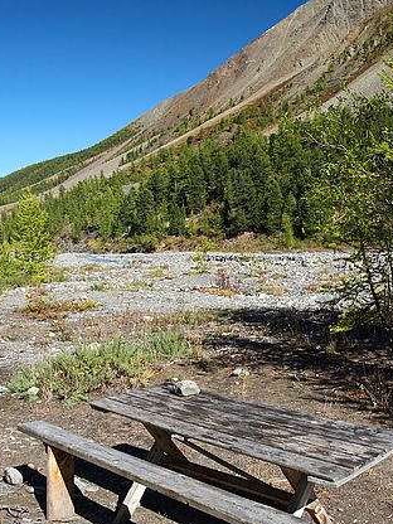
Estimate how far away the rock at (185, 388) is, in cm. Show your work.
Edge pixels: (171, 388), (200, 388)
Actual span ~ 27.3 cm
Span in the image = 200 - 171 = 29 px
Focal length ~ 600 px
Depth = focal length * actual span / span in the image = 600 * 27.3 / 29 = 564.8 cm
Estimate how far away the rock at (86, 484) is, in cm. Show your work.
Edge pixels: (74, 477), (98, 490)
Actual span ~ 26.6 cm
Span in the image = sqrt((98 - 74)**2 + (490 - 477)**2) = 27 px
Depth = focal length * actual span / span in the image = 600 * 26.6 / 27 = 591.1 cm
